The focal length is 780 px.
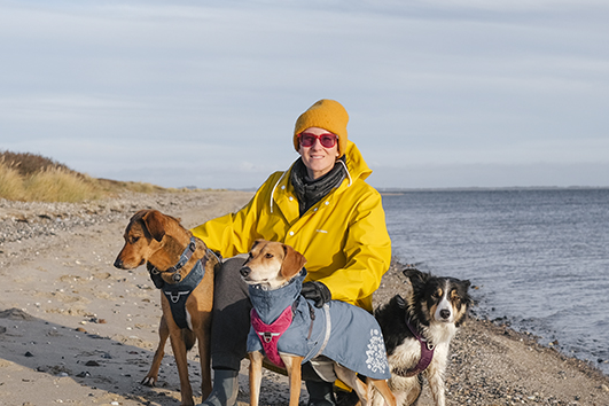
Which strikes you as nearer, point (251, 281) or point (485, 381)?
point (251, 281)

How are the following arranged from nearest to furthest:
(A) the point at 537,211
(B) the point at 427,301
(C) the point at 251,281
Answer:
(C) the point at 251,281 → (B) the point at 427,301 → (A) the point at 537,211

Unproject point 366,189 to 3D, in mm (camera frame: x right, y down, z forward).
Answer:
(405, -85, 5060)

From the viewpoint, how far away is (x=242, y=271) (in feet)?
14.4

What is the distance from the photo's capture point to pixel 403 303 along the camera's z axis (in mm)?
5462

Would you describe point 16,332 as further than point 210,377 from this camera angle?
Yes

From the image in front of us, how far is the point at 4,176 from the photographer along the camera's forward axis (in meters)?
22.5

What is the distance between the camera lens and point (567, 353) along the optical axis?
9.60 meters

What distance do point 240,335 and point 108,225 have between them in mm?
13918

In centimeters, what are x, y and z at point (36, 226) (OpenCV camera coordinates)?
(-568, 50, 1668)

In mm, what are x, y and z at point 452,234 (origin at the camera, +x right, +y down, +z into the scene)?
(6440, 1375, 33668)

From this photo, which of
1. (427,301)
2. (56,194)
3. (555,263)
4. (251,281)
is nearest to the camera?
(251,281)

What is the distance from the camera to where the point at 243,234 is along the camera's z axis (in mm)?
5420

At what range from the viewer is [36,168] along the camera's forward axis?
30.7 meters

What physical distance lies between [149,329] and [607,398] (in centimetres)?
450

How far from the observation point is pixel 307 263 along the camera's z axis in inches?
201

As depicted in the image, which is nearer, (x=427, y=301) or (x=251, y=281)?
(x=251, y=281)

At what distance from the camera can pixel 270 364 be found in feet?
15.6

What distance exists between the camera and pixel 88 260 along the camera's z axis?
37.2ft

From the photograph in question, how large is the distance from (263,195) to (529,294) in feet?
34.9

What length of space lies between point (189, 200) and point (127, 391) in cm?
3844

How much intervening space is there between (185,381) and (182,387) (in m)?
0.05

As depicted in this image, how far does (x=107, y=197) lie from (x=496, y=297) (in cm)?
2011
